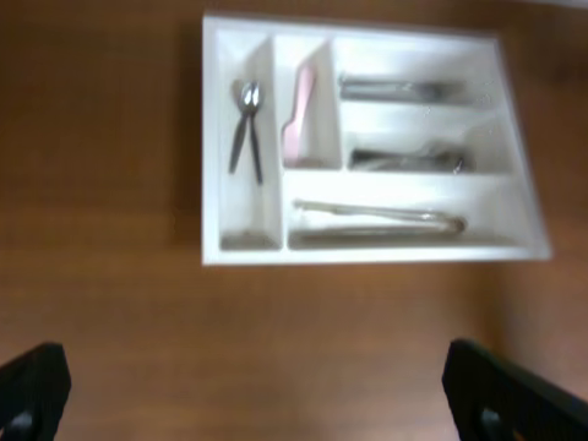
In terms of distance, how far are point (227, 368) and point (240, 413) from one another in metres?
0.050

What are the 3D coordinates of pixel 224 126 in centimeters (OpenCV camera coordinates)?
(-9.4, -12.6, 52.9)

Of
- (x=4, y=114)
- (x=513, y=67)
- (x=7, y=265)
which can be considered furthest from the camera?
(x=513, y=67)

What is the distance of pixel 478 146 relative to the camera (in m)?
0.605

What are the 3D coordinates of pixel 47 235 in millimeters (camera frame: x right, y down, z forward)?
(-288, 18, 439)

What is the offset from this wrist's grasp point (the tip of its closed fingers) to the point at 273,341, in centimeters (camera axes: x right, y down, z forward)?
(-1.5, 10.8, 37.1)

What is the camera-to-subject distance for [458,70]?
63.1cm

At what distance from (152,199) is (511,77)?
0.599m

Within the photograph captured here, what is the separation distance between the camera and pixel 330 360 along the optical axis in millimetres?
475

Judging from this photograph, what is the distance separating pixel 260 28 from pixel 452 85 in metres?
0.310

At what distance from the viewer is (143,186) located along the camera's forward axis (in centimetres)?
48.3

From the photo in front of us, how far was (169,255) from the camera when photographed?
0.466 m

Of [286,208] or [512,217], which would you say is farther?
[512,217]

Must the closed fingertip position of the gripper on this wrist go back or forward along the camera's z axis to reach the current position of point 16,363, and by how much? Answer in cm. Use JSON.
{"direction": "back", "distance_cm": 2.0}

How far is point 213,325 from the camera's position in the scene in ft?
1.496

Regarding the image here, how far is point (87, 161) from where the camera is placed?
47.5cm

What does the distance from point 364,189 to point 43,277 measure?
40.4cm

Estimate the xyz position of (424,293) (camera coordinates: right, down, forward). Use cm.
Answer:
(16.7, 9.4, 52.7)

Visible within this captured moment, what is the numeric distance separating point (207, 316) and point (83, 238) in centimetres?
17.3

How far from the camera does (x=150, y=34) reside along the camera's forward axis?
0.547 m

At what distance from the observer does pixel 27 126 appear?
470 mm

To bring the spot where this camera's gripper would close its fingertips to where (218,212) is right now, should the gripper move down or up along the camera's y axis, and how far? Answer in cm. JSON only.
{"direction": "up", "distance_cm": 4.3}

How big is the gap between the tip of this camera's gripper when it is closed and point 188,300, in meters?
0.385

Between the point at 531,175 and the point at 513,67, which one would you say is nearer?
the point at 531,175

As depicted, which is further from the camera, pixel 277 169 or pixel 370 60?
pixel 370 60

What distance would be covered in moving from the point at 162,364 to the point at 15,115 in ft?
1.179

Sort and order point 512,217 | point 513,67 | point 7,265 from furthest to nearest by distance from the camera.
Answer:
1. point 513,67
2. point 512,217
3. point 7,265
